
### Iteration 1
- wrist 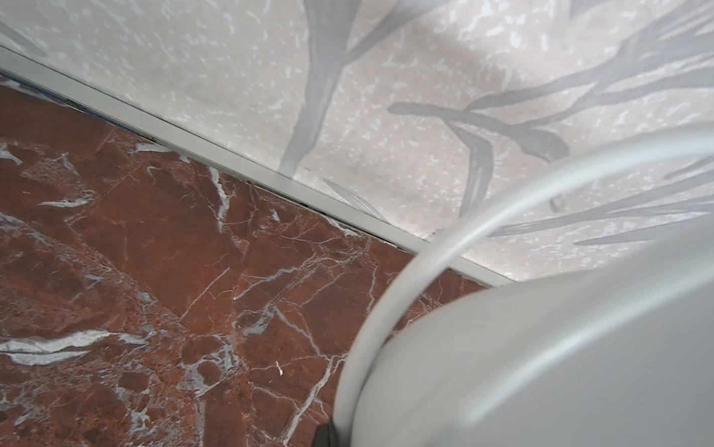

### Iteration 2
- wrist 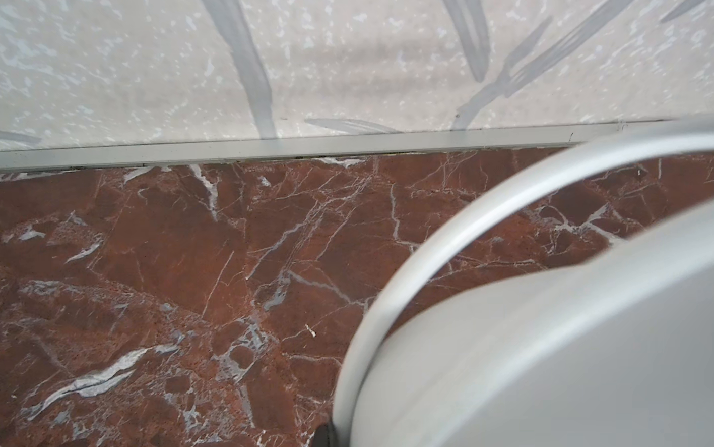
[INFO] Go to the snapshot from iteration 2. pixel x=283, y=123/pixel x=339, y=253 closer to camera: Pixel x=339, y=253
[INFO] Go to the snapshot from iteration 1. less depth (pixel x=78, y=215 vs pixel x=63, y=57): Pixel x=78, y=215
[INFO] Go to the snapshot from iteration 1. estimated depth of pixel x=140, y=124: 0.34 m
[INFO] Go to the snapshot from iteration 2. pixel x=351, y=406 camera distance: 0.08 m
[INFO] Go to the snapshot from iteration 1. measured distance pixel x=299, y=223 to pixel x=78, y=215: 0.19 m
